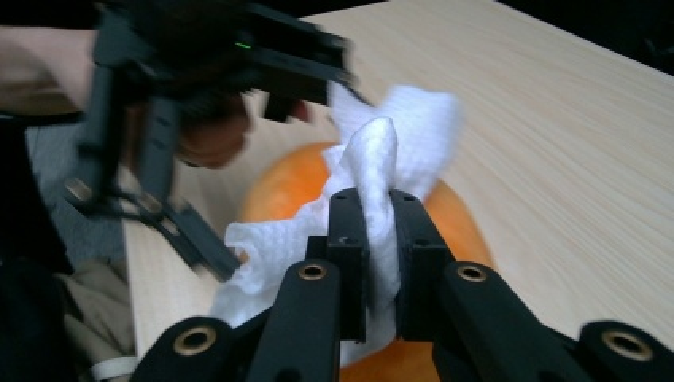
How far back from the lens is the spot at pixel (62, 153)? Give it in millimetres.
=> approximately 1293mm
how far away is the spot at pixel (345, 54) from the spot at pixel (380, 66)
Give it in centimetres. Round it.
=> approximately 26cm
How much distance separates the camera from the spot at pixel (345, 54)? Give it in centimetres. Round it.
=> approximately 19cm
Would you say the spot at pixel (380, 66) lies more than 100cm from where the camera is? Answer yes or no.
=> no
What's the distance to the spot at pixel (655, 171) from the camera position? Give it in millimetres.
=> approximately 297mm
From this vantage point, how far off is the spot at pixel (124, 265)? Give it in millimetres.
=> approximately 359mm
